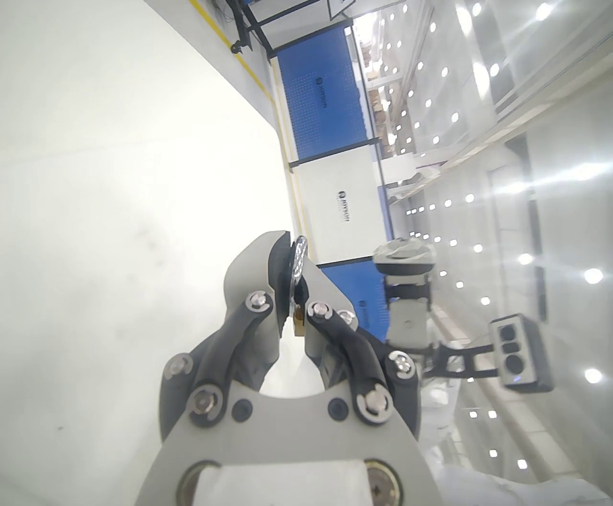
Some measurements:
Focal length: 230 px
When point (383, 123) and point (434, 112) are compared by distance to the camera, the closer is point (434, 112).
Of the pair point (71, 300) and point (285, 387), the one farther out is point (285, 387).
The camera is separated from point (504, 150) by 10 feet.
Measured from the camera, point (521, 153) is 10 feet away.
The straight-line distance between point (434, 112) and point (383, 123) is 4 feet.
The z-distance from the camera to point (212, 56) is 5 feet.
